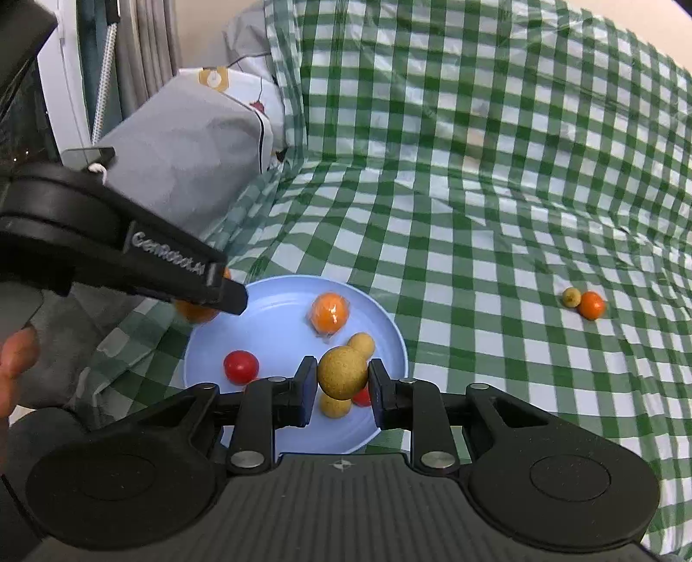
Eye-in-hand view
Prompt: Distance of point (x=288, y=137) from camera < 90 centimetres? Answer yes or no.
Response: Yes.

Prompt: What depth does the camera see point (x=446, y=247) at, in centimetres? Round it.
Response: Somewhere near 42 centimetres.

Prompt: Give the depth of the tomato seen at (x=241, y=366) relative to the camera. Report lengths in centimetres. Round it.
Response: 26 centimetres.

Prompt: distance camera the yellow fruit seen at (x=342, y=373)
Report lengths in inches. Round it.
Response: Around 5 inches.

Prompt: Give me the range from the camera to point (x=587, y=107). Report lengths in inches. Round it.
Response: About 16 inches from the camera.

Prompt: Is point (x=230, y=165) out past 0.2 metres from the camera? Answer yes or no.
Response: Yes.

